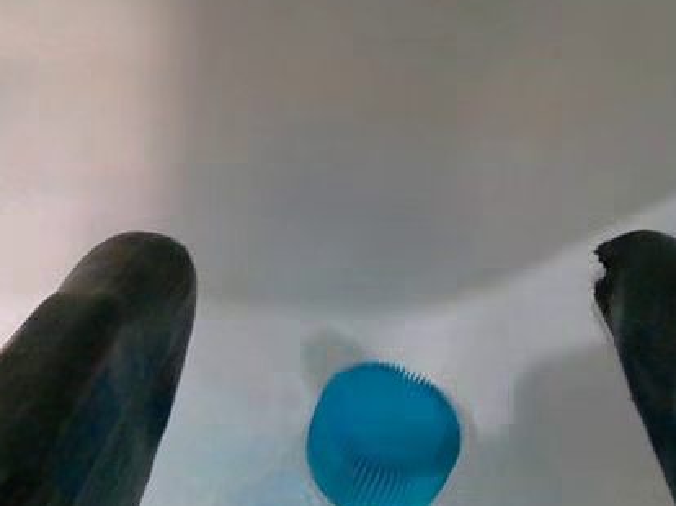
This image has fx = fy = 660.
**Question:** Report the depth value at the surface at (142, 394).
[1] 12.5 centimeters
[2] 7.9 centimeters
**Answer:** [2]

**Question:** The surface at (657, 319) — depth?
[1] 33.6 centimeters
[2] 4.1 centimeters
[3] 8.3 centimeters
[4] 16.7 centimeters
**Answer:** [3]

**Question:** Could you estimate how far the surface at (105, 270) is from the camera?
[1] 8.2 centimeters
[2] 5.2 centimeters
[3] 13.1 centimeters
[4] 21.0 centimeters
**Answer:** [1]

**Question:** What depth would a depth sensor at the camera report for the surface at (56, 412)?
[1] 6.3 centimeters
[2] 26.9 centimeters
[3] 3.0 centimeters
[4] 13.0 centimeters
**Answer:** [1]

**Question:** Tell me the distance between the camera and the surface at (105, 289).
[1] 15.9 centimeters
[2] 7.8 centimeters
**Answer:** [2]

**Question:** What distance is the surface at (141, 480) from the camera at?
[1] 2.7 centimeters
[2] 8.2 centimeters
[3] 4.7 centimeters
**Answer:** [2]

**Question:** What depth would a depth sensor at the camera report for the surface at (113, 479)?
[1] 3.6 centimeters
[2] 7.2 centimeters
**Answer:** [2]

